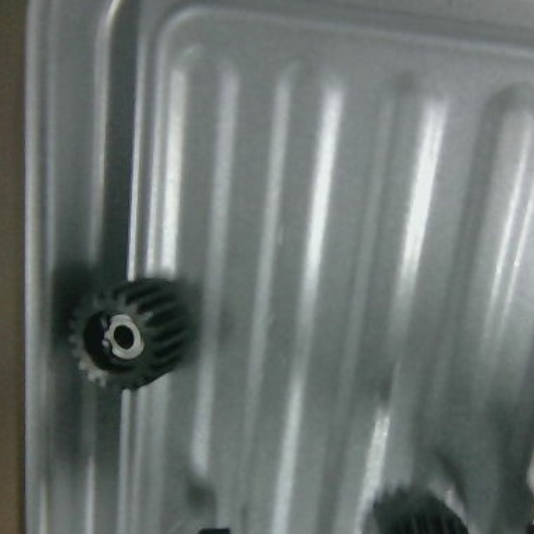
Would the ribbed metal tray near 468,218 get closer to the centre if the camera's view shifted left?
Answer:
no
Should a rope on the ribbed metal tray near 468,218 be pulled leftwards to centre it in the frame?
Answer:
yes
